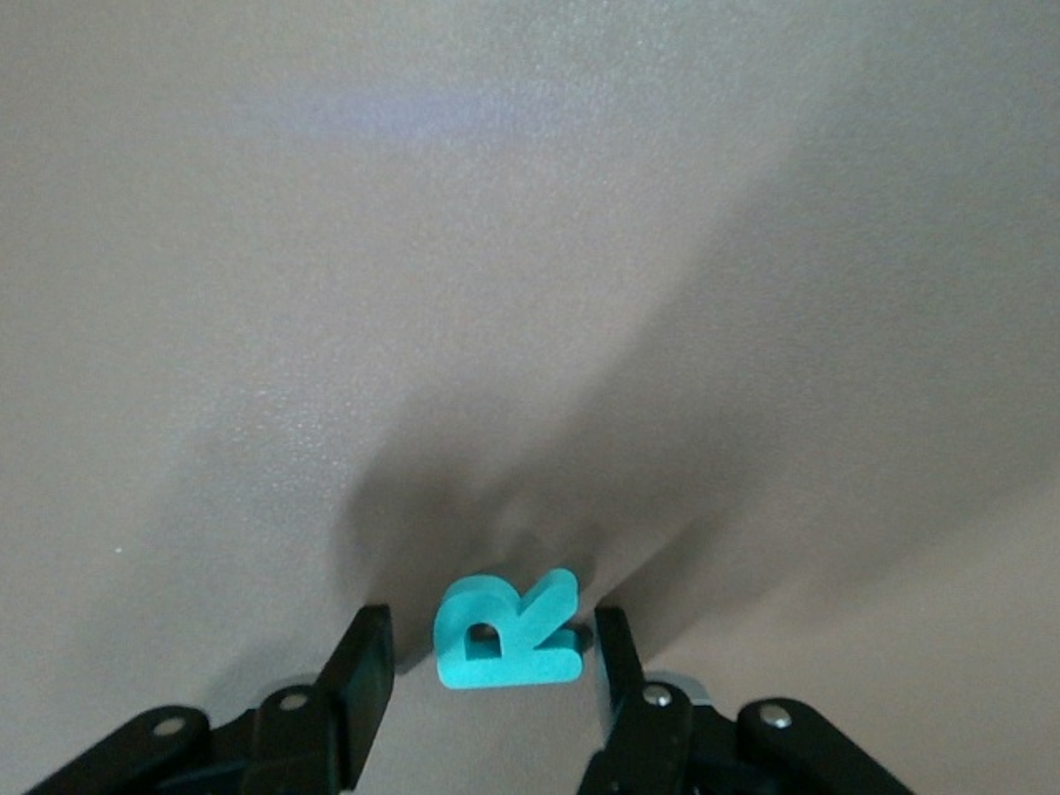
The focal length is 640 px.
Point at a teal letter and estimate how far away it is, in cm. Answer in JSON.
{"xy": [505, 630], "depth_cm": 14.9}
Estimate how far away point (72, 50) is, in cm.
12.9
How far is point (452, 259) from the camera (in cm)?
13.7
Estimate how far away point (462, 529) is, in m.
0.151
